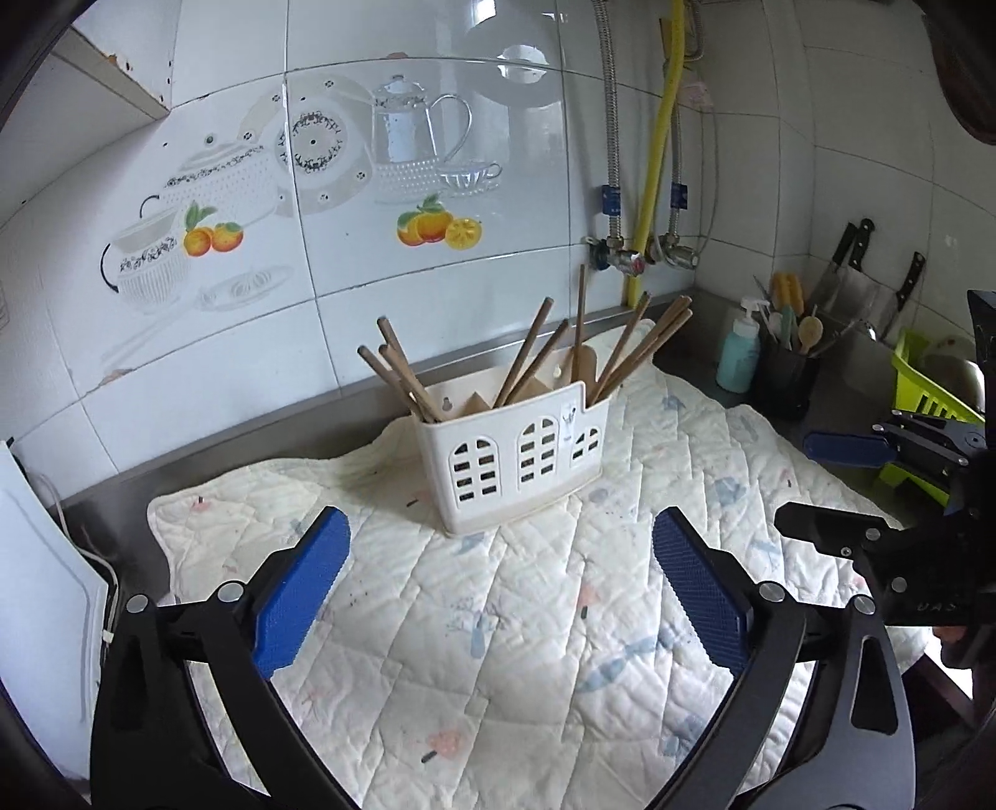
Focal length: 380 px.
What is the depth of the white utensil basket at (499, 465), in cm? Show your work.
Actual size ≈ 18.9 cm
Edges: (432, 490), (606, 399)
Apparent size = √((606 - 432)² + (490 - 399)²) = 196 px
Distance = focal length · actual size / apparent size = 380 · 18.9 / 196 = 36.6 cm
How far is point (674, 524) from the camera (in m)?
0.099
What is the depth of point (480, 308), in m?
0.465
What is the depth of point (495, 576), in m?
0.329
